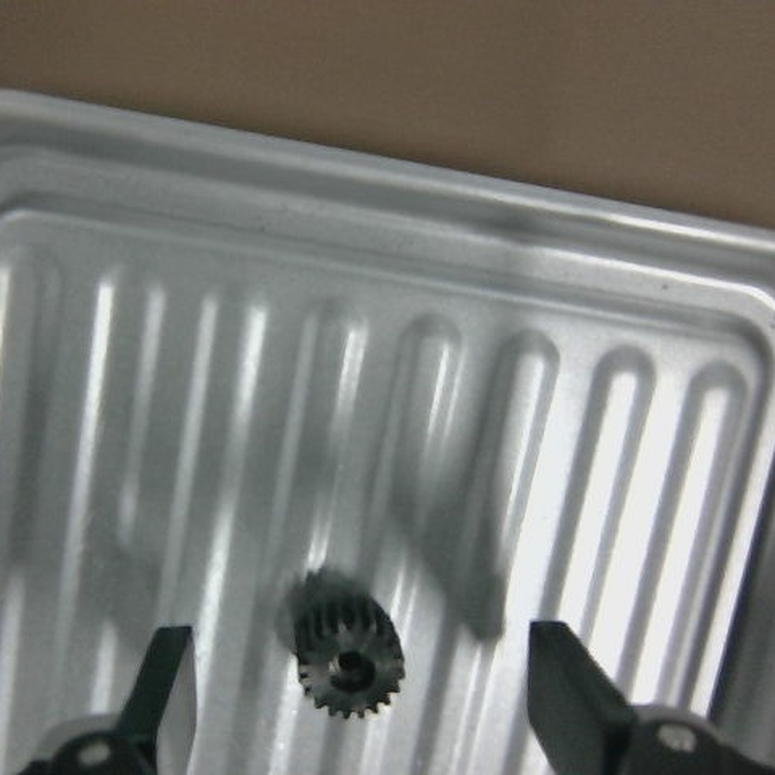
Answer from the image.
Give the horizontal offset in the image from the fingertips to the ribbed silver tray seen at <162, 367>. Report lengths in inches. For the ribbed silver tray seen at <162, 367>: 1.6 inches to the left.
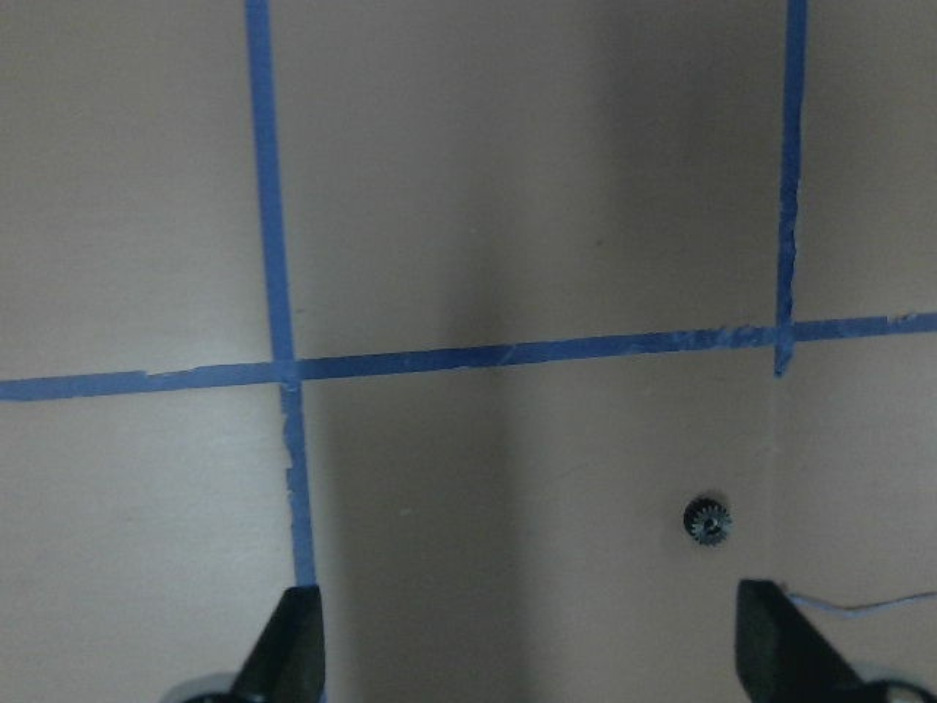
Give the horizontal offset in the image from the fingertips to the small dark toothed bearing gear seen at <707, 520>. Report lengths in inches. For the small dark toothed bearing gear seen at <707, 520>: 4.2 inches to the right.
